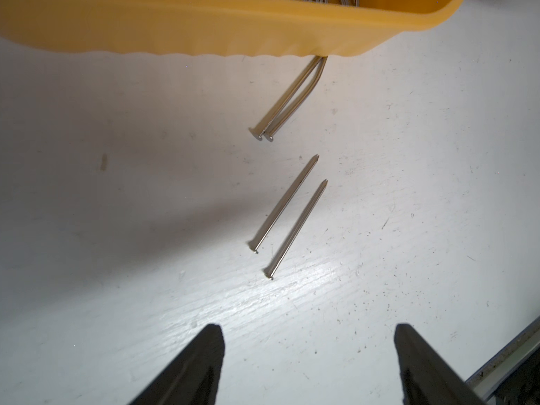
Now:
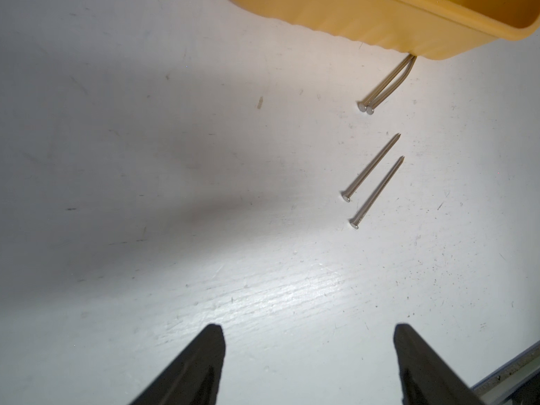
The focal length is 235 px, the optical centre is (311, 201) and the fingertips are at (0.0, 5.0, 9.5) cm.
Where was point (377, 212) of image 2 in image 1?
[300, 252]
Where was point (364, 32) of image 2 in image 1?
[226, 47]
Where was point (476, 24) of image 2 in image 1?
[358, 22]
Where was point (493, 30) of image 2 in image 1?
[388, 25]
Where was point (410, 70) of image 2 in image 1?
[320, 74]
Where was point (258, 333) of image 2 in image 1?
out of view
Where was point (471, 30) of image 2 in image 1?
[362, 27]
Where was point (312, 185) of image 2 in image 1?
[204, 243]
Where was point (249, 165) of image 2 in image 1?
[105, 242]
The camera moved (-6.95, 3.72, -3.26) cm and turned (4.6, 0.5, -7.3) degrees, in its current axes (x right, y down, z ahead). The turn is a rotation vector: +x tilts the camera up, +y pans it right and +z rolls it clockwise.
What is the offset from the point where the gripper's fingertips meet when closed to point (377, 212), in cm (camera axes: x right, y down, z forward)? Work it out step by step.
Match in image 1: (300, 252)
Lens distortion: small
Corrected for the turn = (300, 252) rotated by (-4.6, -0.5, 7.3) degrees = (290, 270)
Shift in x = 290 - 377 = -87 px
Pixels from centre = 290 - 311 = -21 px
Depth = (focal length * move right - pixels from centre * move ahead) / shift = (235 * (-6.95) - (-21) * (-3.26)) / (-87) = (-1633.25 - 68.46) / (-87) = -1701.71 / (-87) = 19.6 cm
Right of the camera = (x - centre x) * depth / focal length = (377 - 311) * 19.6 / 235 = 5.5 cm
Down from the camera = (y - centre y) * depth / focal length = (212 - 201) * 19.6 / 235 = 0.9 cm
From the fingertips = (right, down, depth) - fingertips = (5.5, 0.9, 19.6) - (0.0, 5.0, 9.5) = (5.5, -4.1, 10.1) cm
Would closing now pinch that exact spot? no
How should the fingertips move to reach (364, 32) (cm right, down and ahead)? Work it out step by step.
Match in image 1: (226, 47)
Lens distortion: small
Corrected for the turn = (226, 47) rotated by (-4.6, -0.5, 7.3) degrees = (246, 63)
Shift in x = 246 - 364 = -118 px
Pixels from centre = 246 - 311 = -65 px
Depth = (focal length * move right - pixels from centre * move ahead) / shift = (235 * (-6.95) - (-65) * (-3.26)) / (-118) = (-1633.25 - 211.9) / (-118) = -1845.15 / (-118) = 15.6 cm
Right of the camera ~ 3.5 cm
Down from the camera ~ -10.5 cm
From the fingertips = (right, down, depth) - fingertips = (3.5, -10.5, 15.6) - (0.0, 5.0, 9.5) = (3.5, -15.5, 6.1) cm
Would closing now pinch that exact spot? no
